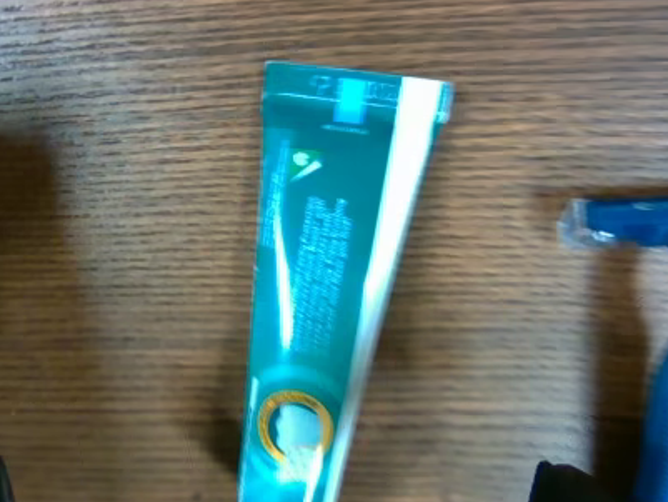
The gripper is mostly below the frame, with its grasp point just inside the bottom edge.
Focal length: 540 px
How far do I need to slide sideways to line up with the teal toothpaste tube at column 353, row 120? I need it in inches.
0.5 right

In the camera on the hand, the teal toothpaste tube at column 353, row 120 is how much up or down from the gripper center line? I need it in inches.
2.3 up

How far is the teal toothpaste tube at column 353, row 120 from me, looking through this camera? I need it in inches.
3.9

